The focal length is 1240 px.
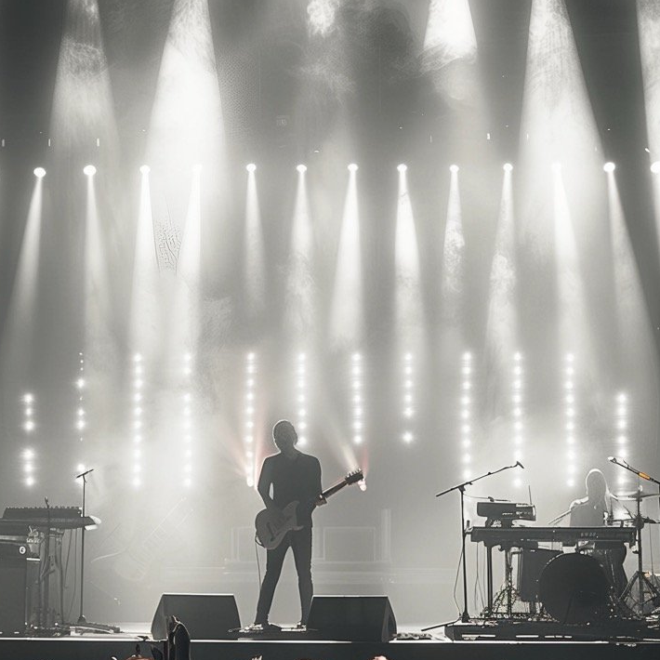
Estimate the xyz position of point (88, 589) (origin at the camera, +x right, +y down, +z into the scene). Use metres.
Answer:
(-2.91, 3.14, 14.92)

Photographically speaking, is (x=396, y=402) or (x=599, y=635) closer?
(x=599, y=635)

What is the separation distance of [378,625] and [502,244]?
8.88 meters

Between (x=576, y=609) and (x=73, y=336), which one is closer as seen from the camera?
(x=576, y=609)

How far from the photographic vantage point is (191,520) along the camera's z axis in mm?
15802

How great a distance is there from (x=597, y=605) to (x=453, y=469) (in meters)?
7.49

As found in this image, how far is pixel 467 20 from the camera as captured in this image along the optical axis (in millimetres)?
14782

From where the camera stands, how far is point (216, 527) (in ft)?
52.1

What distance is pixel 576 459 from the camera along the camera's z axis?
15.6 m

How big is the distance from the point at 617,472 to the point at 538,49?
525cm

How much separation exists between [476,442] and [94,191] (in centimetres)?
585

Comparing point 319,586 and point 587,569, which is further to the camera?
point 319,586

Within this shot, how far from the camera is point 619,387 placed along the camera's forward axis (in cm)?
1553

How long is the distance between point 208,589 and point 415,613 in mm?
2559

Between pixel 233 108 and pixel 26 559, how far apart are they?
24.8 ft

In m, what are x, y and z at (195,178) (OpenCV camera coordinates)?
(-1.73, -1.95, 15.82)

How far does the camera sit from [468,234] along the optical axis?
16.1 metres

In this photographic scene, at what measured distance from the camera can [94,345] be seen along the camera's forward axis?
15.7 m

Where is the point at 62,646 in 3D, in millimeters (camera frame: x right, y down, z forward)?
(-1662, 1967, 7685)

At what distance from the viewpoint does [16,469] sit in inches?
606

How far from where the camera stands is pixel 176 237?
1595 centimetres
